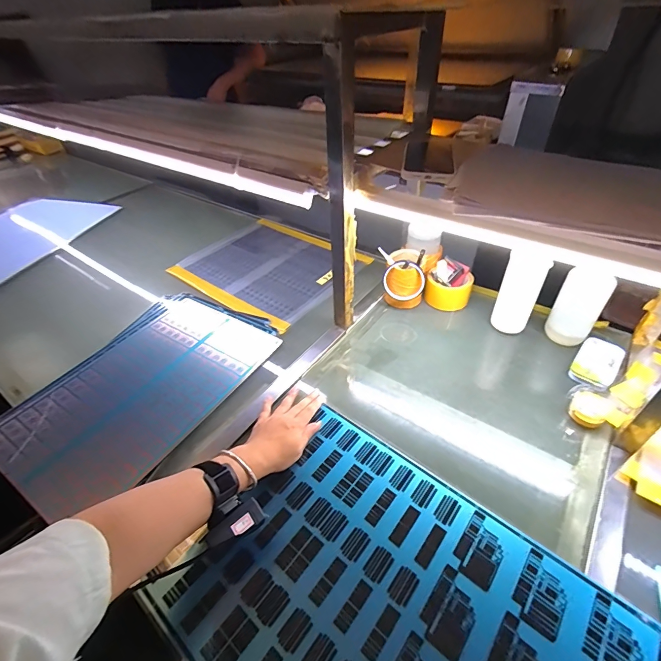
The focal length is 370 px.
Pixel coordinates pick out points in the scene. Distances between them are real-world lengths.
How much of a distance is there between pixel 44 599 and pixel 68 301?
3.001 ft

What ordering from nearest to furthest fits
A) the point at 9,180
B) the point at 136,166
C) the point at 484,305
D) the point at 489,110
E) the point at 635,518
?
1. the point at 635,518
2. the point at 484,305
3. the point at 136,166
4. the point at 9,180
5. the point at 489,110

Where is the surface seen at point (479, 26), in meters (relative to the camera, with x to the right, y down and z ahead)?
(0.608, -1.240, 1.501)

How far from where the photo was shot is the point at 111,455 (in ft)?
1.854

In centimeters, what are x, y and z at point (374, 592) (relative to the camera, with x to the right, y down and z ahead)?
(5.1, 30.7, 43.0)

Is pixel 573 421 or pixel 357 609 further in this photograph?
pixel 573 421

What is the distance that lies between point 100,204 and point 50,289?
0.337 metres

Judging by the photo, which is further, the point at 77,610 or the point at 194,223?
the point at 194,223

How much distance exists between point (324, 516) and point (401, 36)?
1.194 meters

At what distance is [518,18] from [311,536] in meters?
2.025

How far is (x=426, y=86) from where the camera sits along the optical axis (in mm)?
689

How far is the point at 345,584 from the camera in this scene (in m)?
0.437

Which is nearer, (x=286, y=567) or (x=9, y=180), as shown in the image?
(x=286, y=567)

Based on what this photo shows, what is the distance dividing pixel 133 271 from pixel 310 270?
918mm

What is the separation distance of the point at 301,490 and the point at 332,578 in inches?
4.54

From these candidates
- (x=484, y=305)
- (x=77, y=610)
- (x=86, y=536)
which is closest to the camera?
(x=77, y=610)

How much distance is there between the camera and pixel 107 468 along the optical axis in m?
0.556

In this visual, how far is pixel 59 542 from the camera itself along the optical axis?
29.3 cm

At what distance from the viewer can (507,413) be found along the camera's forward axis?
611mm

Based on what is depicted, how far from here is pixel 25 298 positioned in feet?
2.962

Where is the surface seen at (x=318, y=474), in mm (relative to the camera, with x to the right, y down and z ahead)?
(-18, 211, 537)

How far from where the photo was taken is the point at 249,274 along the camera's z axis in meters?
0.933

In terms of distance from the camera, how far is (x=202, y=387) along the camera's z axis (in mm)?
652
